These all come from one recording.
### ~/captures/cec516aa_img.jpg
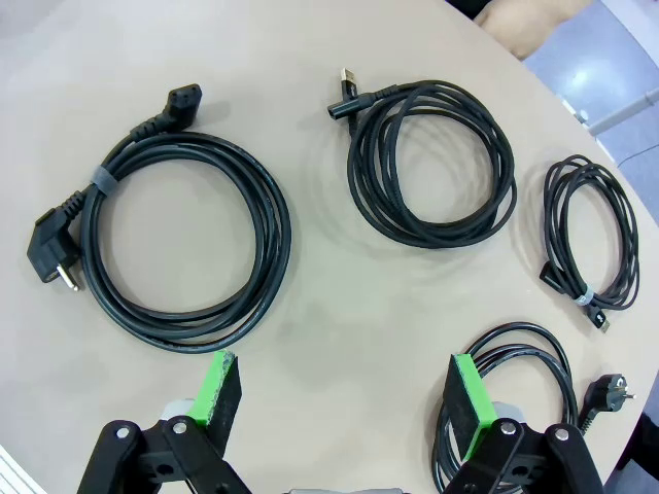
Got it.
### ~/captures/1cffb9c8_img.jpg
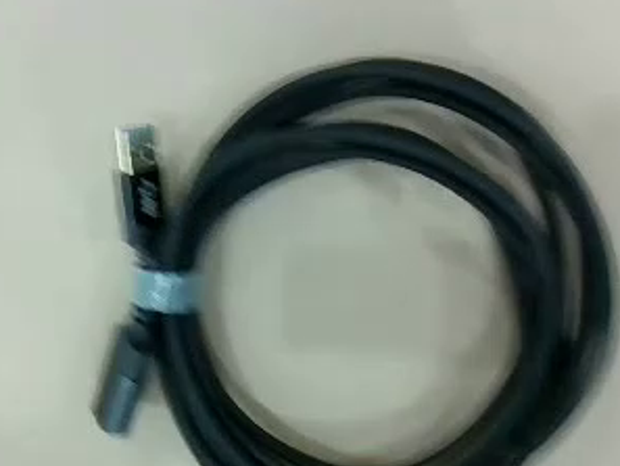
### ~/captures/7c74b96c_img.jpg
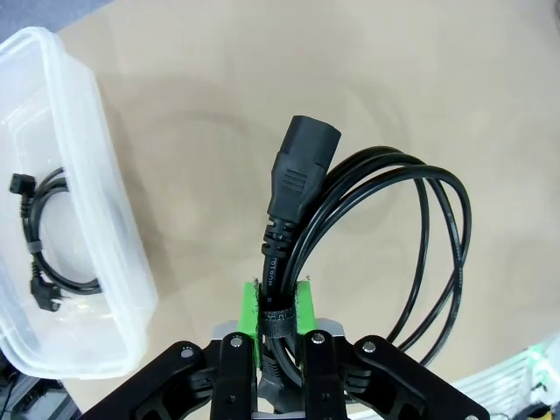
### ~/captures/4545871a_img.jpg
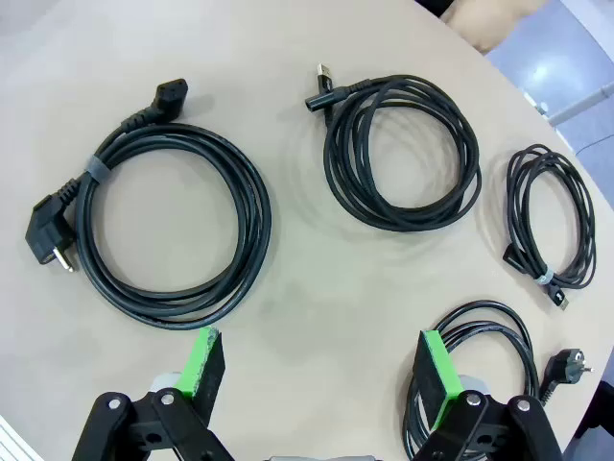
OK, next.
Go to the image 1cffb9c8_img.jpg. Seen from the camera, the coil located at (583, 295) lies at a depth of 20.5cm.
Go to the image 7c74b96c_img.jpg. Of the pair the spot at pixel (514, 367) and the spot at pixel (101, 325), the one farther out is the spot at pixel (514, 367).
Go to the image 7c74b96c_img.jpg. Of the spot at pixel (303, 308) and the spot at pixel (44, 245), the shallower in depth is the spot at pixel (303, 308).
